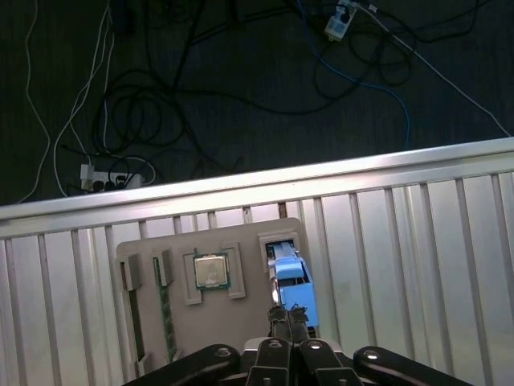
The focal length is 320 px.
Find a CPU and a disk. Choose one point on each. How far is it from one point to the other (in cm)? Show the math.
CPU: pixel (210, 271), depth ≈ 33.4 cm
Disk: pixel (291, 274), depth ≈ 19.2 cm
Offset in the image plane ≈ 7.6 cm
Depth offset = 33.4 - 19.2 = 14.2 cm
Total distance = sqrt(offset in the image plane^2 + depth offset^2) = sqrt(7.6^2 + 14.2^2) = 16.1 cm
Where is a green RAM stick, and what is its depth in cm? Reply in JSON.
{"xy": [165, 314], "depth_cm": 32.6}
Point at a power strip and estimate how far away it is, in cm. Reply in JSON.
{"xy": [113, 178], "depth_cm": 117.8}
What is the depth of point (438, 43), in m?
1.173
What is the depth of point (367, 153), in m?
1.170
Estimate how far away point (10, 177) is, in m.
1.221
